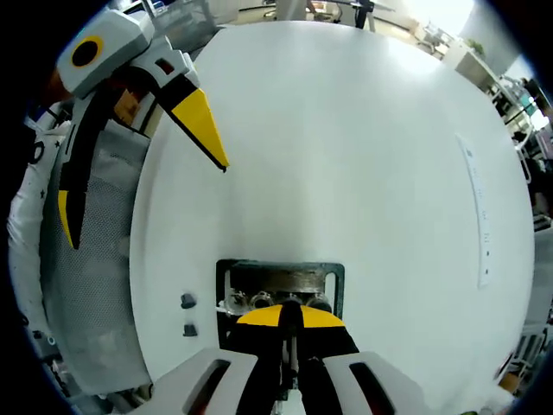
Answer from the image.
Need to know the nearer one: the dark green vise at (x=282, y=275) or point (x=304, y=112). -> the dark green vise at (x=282, y=275)
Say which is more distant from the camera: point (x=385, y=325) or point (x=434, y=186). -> point (x=434, y=186)
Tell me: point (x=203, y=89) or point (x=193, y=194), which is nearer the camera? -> point (x=193, y=194)
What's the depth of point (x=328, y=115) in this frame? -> 22 cm
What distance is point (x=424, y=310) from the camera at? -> 17 cm
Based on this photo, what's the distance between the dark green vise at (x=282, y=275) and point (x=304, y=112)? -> 21 cm
